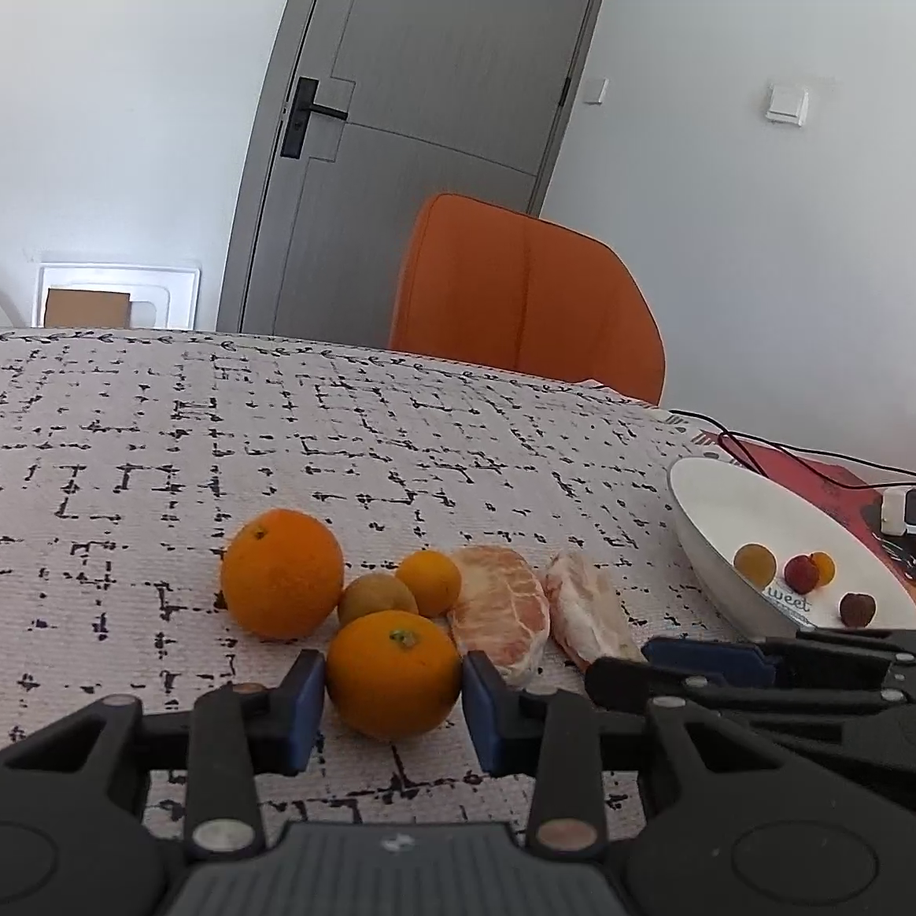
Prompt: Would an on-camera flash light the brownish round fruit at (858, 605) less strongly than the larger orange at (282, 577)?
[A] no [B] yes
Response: [B]

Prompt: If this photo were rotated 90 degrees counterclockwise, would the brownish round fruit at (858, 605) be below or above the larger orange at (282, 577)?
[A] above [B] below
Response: [A]

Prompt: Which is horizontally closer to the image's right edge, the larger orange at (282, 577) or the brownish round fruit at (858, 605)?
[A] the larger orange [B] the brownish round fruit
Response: [B]

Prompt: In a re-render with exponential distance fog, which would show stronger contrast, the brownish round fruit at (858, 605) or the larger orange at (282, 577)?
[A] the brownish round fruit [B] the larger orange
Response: [B]

